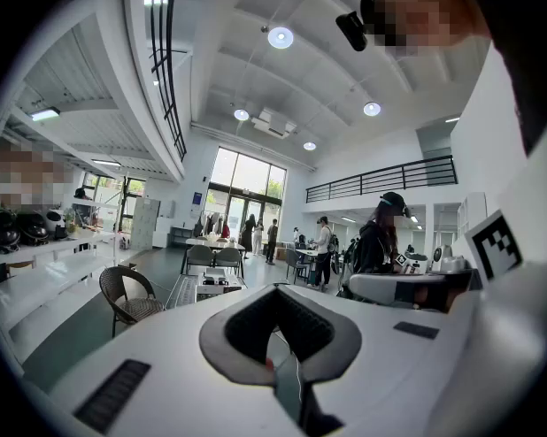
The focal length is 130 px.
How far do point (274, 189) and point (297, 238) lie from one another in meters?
2.553

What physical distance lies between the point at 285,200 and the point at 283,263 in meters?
2.929

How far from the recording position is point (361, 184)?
13.843ft

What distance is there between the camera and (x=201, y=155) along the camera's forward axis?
4.812 meters

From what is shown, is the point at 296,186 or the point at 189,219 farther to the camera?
the point at 296,186

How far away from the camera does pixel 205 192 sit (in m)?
4.866

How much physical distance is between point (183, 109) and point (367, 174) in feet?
21.489

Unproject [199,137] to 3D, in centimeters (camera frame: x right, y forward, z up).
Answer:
(-312.5, 474.9, 342.2)

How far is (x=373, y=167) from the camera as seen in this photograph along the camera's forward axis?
3.899 meters

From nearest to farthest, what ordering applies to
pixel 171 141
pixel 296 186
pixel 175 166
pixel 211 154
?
pixel 171 141 < pixel 175 166 < pixel 211 154 < pixel 296 186

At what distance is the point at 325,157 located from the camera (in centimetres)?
590.1

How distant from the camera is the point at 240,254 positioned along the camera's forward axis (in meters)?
2.321

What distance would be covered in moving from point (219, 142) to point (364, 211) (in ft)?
21.690

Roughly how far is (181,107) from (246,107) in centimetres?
248.9

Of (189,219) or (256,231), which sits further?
(256,231)

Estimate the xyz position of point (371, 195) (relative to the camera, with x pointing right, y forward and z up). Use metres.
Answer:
(3.304, 3.898, 0.799)

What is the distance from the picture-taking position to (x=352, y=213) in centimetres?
535.2

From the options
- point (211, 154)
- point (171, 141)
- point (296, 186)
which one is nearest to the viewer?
point (171, 141)

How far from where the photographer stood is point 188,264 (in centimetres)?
201.4

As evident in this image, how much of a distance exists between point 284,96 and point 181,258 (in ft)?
20.693

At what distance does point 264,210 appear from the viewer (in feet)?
19.994

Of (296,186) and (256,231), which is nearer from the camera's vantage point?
(256,231)

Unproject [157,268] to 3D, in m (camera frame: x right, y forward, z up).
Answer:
(-2.489, 2.270, -1.076)
